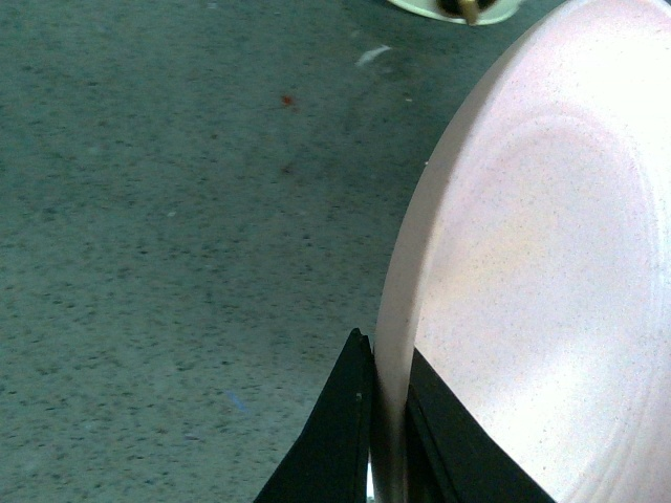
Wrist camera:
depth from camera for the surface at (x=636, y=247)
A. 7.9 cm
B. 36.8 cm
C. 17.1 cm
C. 17.1 cm
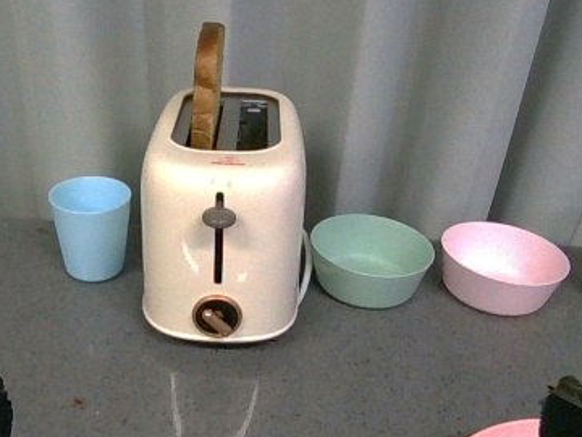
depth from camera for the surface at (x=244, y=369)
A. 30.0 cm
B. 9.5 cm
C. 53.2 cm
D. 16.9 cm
C. 53.2 cm
